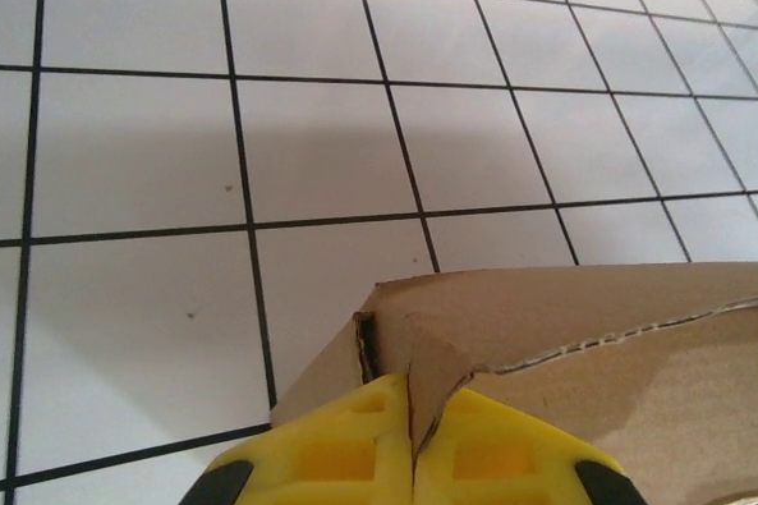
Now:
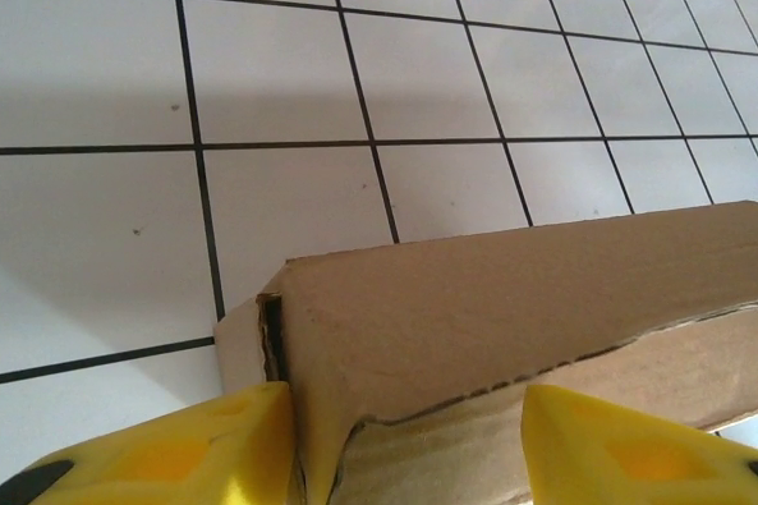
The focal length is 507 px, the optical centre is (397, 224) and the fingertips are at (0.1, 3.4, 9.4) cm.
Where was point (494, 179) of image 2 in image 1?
[547, 247]
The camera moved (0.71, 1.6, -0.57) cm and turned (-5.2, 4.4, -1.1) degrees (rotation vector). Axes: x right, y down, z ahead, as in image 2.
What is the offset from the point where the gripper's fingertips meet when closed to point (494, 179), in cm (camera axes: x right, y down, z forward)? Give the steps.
In image 1: (547, 247)
Lens distortion: small
Corrected for the turn = (547, 247) rotated by (5.2, -4.4, 1.1) degrees = (505, 203)
Disparity in y = 203 - 179 = 24 px
Pixels from centre = 203 - 224 = -21 px
Depth = (focal length * move down - pixels from centre * move ahead) / disparity = (507 * 1.6 - (-21) * (-0.57)) / 24 = (811.2 - 11.97) / 24 = 799.23 / 24 = 33.3 cm
Right of the camera = (x - centre x) * depth / focal length = (494 - 397) * 33.3 / 507 = 6.4 cm
Down from the camera = (y - centre y) * depth / focal length = (179 - 224) * 33.3 / 507 = -3.0 cm
From the fingertips = (right, down, depth) - fingertips = (6.4, -3.0, 33.3) - (0.1, 3.4, 9.4) = (6.3, -6.4, 23.9) cm
Between the fingers? no
